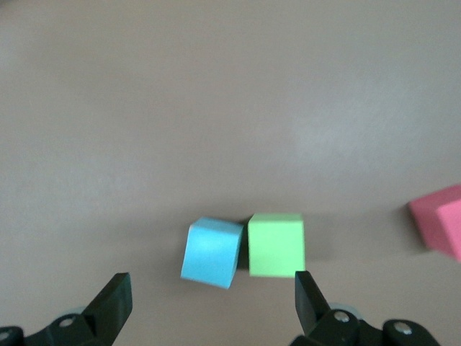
**Question:** Of the green block near x=276, y=234 and the deep pink block near x=436, y=212, which is farther away from the fingertips on the gripper?
**Answer:** The deep pink block

**Question:** Imagine sliding the light blue cube near x=213, y=239 to where the green block near x=276, y=234 is: how far left/right, up/down and forward/back does it go, by the camera's axes?
**Answer:** Right: 6.9 cm; up: 0.8 cm; back: 1.2 cm

